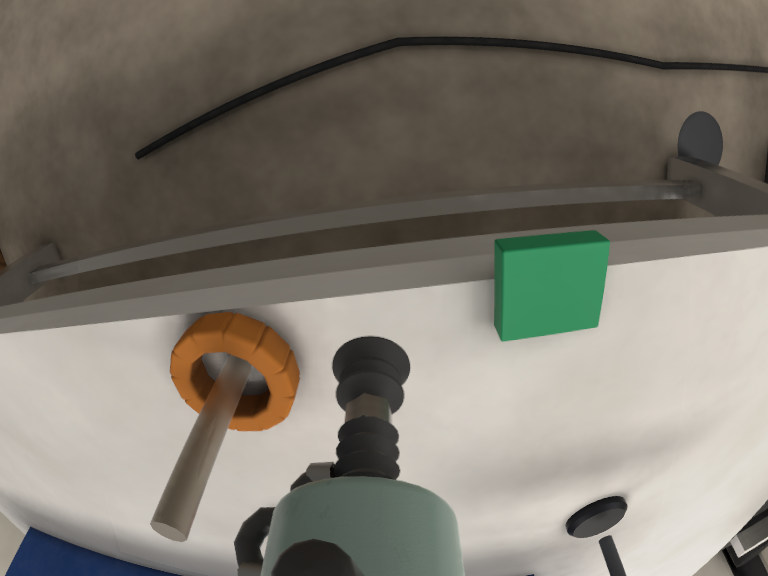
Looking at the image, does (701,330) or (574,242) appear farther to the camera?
(701,330)

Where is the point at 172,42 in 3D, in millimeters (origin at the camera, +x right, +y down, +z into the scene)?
(-595, -690, 831)

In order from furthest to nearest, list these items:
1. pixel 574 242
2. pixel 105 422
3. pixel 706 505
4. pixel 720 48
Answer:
pixel 720 48
pixel 706 505
pixel 105 422
pixel 574 242

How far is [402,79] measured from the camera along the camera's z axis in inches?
35.78

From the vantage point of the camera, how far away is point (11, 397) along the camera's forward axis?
399 millimetres

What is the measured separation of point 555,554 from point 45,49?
1972 millimetres

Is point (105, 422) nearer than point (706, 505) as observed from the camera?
Yes

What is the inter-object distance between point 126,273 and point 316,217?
2.615 ft

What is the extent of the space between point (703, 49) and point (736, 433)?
3.817 ft

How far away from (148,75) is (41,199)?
0.665m

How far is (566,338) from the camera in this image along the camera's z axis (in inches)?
13.13

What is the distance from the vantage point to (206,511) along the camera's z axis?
48.6 centimetres

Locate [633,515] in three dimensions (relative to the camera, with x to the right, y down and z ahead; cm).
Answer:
(45.5, 41.5, 52.3)

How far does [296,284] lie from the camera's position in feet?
1.131

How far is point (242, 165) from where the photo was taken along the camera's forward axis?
1010mm

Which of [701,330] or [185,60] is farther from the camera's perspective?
[185,60]

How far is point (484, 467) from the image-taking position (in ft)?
1.376

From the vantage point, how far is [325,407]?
14.58 inches

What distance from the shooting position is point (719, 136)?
918mm

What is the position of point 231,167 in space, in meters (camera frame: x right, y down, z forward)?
(-0.432, -0.341, 1.011)

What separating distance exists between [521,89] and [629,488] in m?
0.957

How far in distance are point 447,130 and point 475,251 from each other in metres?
0.660

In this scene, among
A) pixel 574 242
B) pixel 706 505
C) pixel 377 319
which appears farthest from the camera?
pixel 706 505
